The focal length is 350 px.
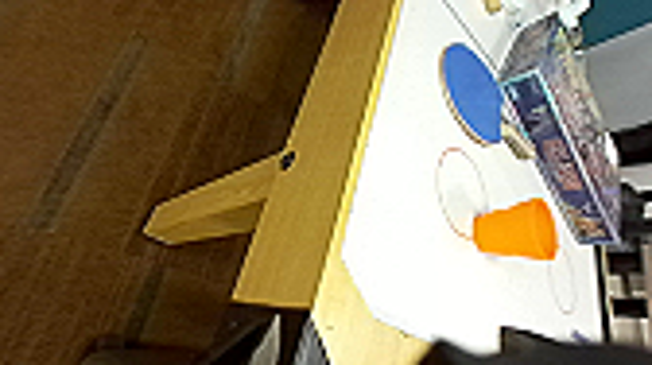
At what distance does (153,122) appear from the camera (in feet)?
3.310

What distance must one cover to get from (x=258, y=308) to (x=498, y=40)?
0.660m

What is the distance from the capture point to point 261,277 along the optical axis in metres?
0.354

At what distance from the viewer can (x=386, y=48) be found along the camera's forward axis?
395mm

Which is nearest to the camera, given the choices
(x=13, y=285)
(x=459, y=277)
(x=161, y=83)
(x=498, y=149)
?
(x=459, y=277)

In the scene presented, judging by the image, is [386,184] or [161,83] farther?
[161,83]

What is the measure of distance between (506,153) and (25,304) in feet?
3.350

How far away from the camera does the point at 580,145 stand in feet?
2.138

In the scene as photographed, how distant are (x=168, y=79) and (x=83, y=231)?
49.2cm

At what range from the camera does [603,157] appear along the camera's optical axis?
0.750 m

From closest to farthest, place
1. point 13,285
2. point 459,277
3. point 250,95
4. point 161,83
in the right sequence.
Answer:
point 459,277 < point 13,285 < point 161,83 < point 250,95

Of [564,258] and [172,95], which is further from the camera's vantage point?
[172,95]

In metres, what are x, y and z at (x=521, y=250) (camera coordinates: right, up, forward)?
(0.237, -0.082, 0.425)

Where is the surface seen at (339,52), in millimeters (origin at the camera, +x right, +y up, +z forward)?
(19, 179, 484)

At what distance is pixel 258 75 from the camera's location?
127.4cm

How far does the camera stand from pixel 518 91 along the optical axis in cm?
61.1

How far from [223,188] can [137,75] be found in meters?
0.630

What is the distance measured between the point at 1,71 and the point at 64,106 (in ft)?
0.448

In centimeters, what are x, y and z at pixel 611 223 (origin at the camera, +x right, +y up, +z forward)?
(55.1, -7.9, 67.9)

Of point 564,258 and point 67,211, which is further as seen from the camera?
point 67,211

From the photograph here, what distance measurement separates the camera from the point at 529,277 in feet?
1.839

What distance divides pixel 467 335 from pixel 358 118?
29.4cm

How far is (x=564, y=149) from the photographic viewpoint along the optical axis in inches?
24.81
